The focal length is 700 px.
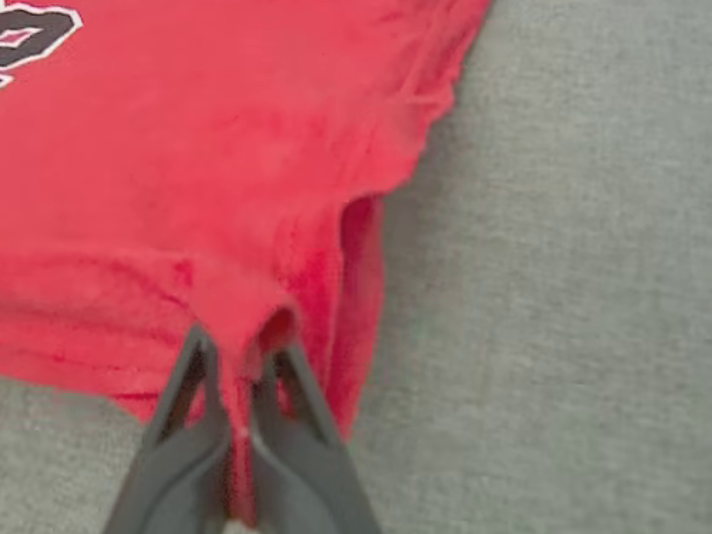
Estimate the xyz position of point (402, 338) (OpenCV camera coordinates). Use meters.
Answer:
(0.011, 0.017, 0.175)

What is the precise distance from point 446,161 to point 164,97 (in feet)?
0.283

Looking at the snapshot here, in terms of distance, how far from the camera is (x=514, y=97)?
0.754 ft

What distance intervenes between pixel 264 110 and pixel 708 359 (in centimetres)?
12.7

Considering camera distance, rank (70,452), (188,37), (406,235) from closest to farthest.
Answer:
(70,452), (406,235), (188,37)

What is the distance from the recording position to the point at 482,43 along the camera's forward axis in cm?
24.9

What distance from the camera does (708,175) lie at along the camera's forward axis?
210mm

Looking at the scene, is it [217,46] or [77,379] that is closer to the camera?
[77,379]

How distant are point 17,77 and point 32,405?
0.119 metres

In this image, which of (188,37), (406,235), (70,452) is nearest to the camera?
(70,452)

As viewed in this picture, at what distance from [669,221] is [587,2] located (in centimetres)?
10.4

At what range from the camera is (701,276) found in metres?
0.189

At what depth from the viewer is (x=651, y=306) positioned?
18.2cm

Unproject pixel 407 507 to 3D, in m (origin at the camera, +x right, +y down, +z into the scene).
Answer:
(0.011, 0.051, 0.151)

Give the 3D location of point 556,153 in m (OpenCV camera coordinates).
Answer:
(0.056, -0.033, 0.215)

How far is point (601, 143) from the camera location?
0.714 feet

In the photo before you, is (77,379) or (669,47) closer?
(77,379)

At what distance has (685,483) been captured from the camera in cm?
15.7

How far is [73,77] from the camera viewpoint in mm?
219

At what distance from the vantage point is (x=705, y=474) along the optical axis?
15.8 centimetres

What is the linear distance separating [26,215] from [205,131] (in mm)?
55

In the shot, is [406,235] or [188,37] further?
[188,37]

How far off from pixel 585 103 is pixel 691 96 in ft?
0.102
